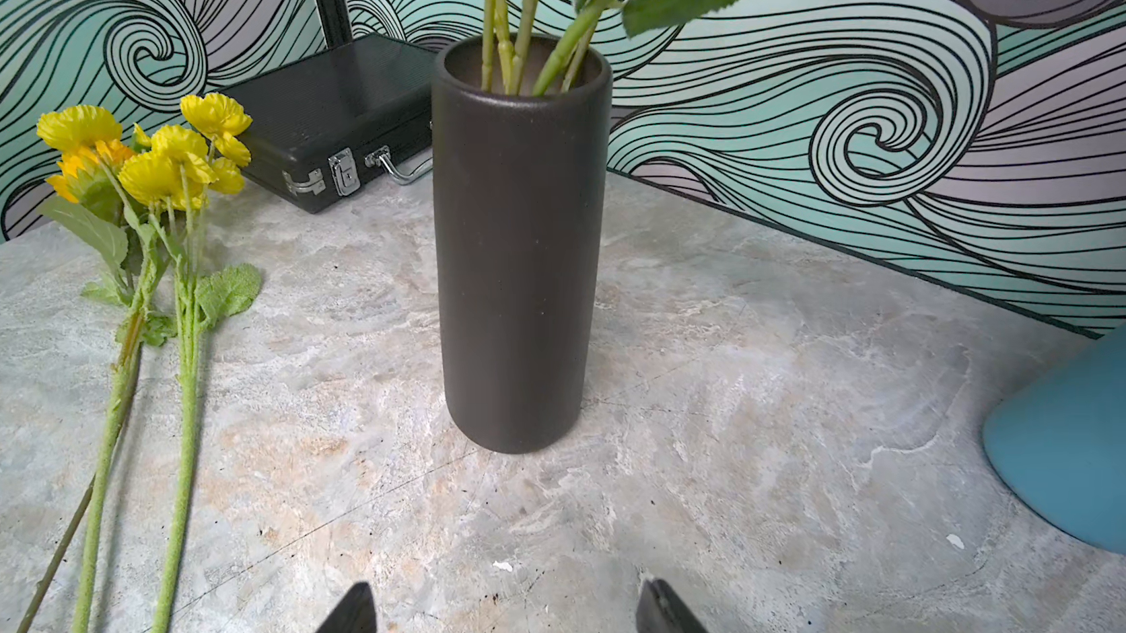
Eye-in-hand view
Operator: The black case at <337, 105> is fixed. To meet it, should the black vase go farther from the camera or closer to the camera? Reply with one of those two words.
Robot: farther
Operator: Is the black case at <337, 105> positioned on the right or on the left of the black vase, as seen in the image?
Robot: left
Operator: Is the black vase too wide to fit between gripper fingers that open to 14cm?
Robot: no
